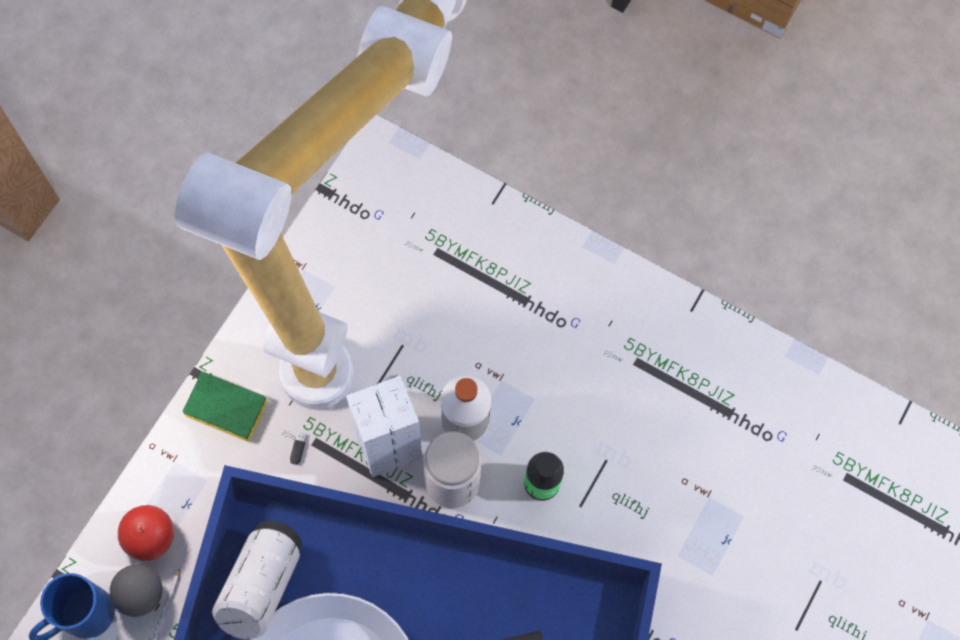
**distance from the mug at x=73, y=607 to the jar at x=258, y=580?
A) 0.1 m
B) 0.3 m**
B

**depth from camera for the mug at x=73, y=607
A) 1.4 m
B) 1.9 m**
B

**For this image, determine the depth of the box at x=386, y=425.
A) 1.8 m
B) 0.9 m**
A

